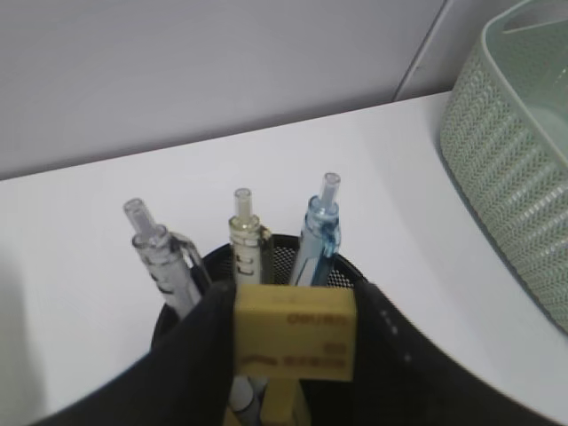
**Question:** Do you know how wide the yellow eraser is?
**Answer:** 2.9cm

